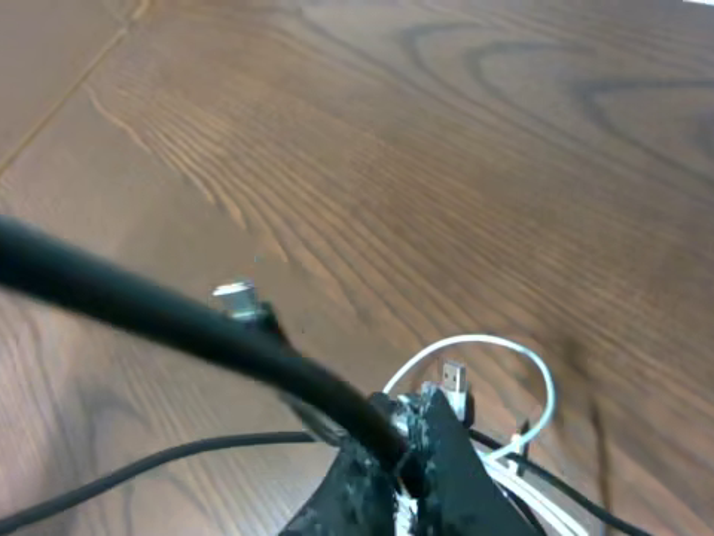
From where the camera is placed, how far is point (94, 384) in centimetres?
48.0

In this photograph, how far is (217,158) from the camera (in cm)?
53.7

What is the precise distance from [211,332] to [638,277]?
30.2 centimetres

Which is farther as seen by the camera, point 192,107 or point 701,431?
point 192,107

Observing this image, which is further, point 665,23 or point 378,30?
point 378,30

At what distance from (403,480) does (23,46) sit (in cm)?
88.3

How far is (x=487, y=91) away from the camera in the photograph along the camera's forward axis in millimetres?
404

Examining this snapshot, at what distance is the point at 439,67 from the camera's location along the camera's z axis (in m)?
0.44

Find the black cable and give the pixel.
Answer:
(145, 305)

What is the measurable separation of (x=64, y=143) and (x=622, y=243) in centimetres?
73.9

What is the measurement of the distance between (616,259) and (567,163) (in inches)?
3.34

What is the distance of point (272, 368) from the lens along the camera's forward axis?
0.210ft

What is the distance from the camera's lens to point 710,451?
24.0 cm

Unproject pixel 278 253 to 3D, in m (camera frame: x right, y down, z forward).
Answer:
(-0.069, -0.013, 0.437)

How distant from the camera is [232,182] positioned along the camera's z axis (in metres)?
0.51

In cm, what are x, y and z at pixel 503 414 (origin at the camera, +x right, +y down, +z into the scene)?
(9.2, 9.2, 29.5)

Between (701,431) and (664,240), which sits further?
(664,240)

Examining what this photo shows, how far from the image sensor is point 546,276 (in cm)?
31.7
